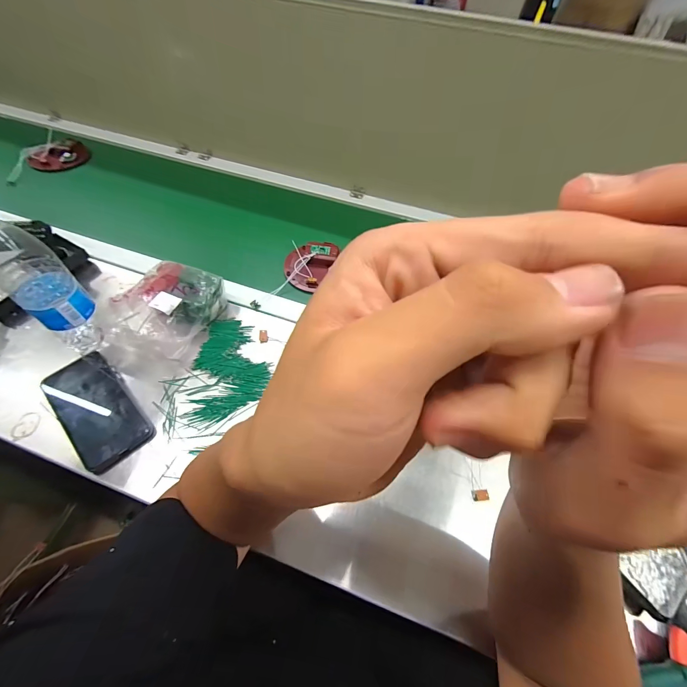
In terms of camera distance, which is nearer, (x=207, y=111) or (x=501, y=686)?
(x=501, y=686)

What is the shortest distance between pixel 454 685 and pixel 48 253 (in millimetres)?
672

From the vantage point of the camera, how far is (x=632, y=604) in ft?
1.135

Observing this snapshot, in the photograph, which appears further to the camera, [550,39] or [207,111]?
[207,111]

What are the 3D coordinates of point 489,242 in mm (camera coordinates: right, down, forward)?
(38, -26, 83)

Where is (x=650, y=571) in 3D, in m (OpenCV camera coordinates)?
(0.326, 0.242, 0.343)

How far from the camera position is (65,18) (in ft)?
2.089

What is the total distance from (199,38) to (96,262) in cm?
63.6

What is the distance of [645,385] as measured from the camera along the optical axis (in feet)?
0.223

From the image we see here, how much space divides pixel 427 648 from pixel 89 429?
1.597 feet

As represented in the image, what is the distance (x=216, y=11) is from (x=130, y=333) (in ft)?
2.801

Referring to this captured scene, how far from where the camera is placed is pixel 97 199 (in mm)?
809

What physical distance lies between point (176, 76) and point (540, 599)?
1148 mm

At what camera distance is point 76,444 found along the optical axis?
39.4 centimetres

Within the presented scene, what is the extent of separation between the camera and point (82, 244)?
57.9 centimetres

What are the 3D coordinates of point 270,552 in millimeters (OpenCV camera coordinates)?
(-93, 267, 412)

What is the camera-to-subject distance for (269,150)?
1.049 metres

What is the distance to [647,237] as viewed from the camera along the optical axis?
69 millimetres

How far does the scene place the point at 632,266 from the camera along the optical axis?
71 mm

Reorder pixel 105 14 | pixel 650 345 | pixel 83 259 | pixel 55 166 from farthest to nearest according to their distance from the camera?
1. pixel 55 166
2. pixel 105 14
3. pixel 83 259
4. pixel 650 345

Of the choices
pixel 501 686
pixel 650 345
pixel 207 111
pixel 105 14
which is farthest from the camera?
pixel 207 111

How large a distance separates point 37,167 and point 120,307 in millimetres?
542

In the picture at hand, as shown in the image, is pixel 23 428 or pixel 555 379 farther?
pixel 23 428
